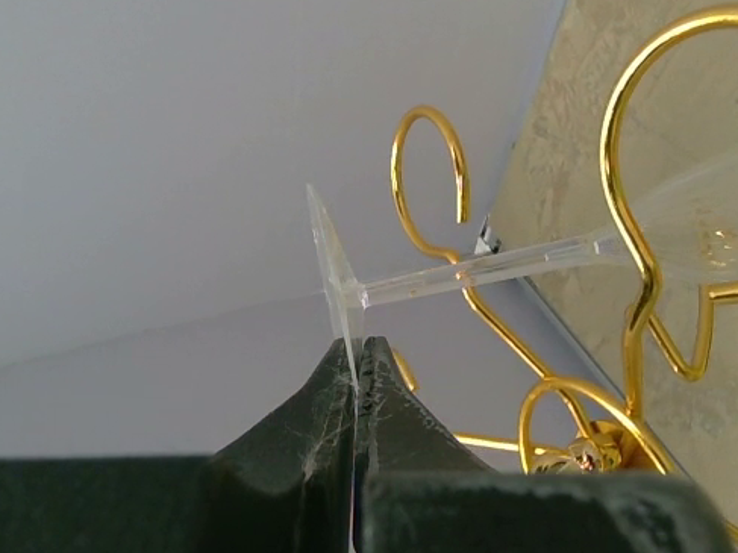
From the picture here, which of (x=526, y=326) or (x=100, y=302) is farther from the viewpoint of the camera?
(x=526, y=326)

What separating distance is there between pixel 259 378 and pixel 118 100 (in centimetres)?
28.7

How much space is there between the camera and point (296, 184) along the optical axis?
1.821 ft

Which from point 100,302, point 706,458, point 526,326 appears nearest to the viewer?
point 706,458

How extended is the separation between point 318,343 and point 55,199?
0.28 meters

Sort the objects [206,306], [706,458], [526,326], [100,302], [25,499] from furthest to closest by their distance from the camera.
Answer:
[526,326], [206,306], [100,302], [706,458], [25,499]

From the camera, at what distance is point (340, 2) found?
44.3 cm

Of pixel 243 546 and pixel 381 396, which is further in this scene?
pixel 381 396

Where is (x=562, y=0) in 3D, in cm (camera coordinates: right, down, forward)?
(17.4, -24.7, 50.7)

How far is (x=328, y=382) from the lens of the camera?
0.11 m

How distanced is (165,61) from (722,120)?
401 millimetres

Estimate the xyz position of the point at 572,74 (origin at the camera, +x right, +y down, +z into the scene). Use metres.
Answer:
(0.184, -0.183, 0.518)

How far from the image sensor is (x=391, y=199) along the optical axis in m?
0.62

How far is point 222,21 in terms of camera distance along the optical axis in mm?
420

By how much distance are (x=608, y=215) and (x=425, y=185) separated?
0.19 meters

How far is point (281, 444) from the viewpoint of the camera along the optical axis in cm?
8.2

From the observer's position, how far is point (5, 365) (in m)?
0.56

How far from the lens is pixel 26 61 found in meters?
0.39

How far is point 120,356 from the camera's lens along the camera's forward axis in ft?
1.91

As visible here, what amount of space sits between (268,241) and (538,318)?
0.32 meters

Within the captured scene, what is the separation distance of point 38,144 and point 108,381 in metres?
0.23

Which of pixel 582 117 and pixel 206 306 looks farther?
pixel 206 306

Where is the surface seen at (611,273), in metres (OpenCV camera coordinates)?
(0.224, -0.003, 0.534)
